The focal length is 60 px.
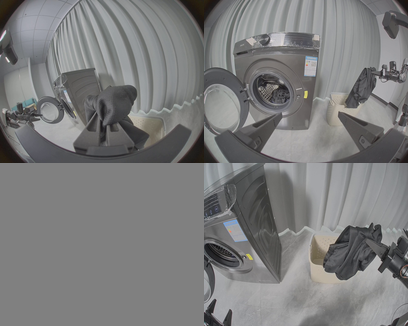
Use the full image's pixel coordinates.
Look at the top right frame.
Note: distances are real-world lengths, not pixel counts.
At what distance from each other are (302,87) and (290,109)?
211 mm

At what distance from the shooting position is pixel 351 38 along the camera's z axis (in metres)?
0.76

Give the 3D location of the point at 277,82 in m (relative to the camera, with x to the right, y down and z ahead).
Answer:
(-0.328, 0.010, 0.648)

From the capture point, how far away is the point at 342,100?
0.72 m

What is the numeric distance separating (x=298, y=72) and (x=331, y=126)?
74.8 centimetres

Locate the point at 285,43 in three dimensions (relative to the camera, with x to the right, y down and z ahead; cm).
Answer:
(-10.6, -19.1, 26.5)

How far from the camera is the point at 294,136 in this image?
46.6 centimetres

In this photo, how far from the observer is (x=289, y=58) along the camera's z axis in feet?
0.98

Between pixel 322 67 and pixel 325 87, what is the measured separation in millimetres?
370

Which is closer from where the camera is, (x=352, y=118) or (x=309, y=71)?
(x=352, y=118)

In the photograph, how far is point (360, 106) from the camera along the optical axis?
1.542 feet

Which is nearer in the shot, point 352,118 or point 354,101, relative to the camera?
point 352,118

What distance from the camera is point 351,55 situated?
89.7cm

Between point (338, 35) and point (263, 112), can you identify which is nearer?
point (263, 112)

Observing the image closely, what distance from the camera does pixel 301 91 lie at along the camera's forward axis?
38.0 centimetres

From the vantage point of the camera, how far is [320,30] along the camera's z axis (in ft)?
2.28

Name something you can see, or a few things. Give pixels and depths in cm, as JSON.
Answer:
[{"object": "drum", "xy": [265, 87], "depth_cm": 65.4}]

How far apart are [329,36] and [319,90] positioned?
0.97 meters
